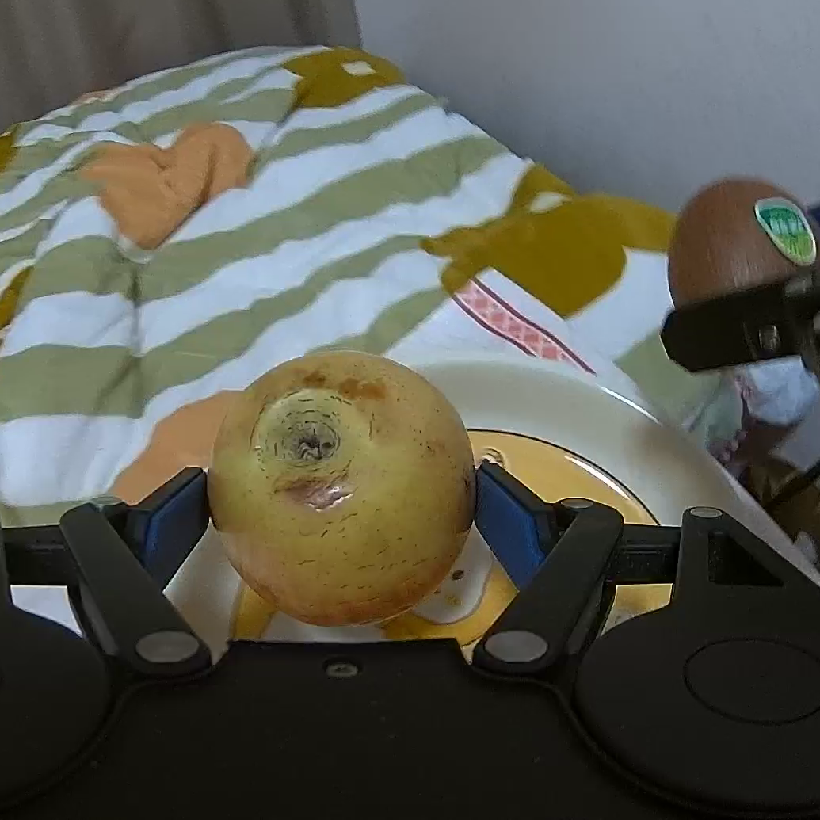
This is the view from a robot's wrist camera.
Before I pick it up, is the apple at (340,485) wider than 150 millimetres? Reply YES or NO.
NO

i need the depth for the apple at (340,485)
About 0.120 metres

